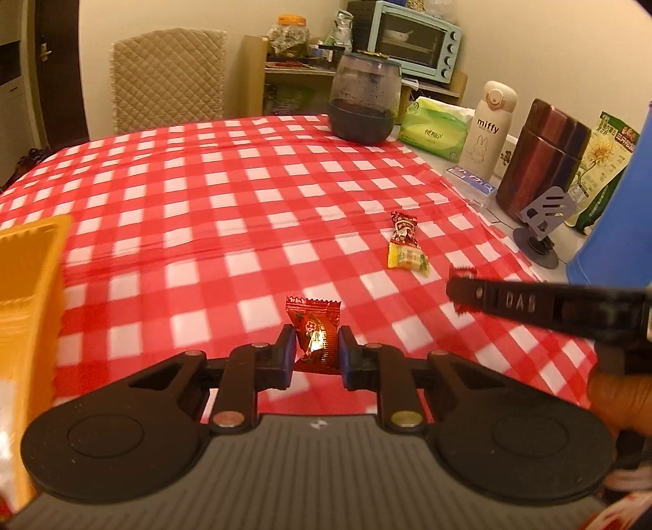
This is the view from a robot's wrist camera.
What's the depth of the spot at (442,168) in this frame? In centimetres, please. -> Around 50.8 centimetres.
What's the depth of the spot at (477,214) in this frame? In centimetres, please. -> Around 37.7 centimetres.
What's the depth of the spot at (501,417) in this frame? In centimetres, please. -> Around 5.3 centimetres.
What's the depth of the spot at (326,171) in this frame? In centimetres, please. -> Around 41.8 centimetres.
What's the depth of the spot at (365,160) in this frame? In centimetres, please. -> Around 46.5 centimetres.
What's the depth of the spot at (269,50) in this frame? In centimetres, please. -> Around 96.1 centimetres.
